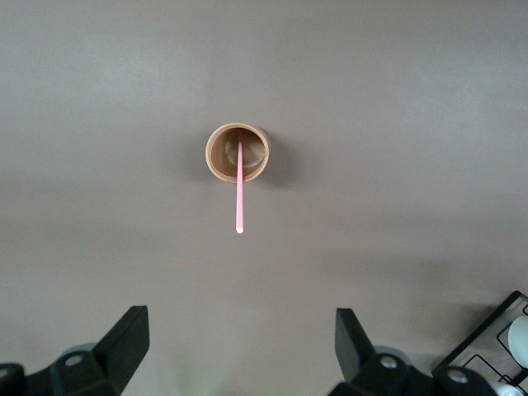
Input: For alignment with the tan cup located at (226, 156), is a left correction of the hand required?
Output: yes
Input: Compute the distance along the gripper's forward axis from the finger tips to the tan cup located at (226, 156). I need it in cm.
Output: 37.3 centimeters in the pointing direction.
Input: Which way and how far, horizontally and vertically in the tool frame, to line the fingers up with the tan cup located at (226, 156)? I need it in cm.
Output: Shift 5.1 centimeters left and 8.8 centimeters up.
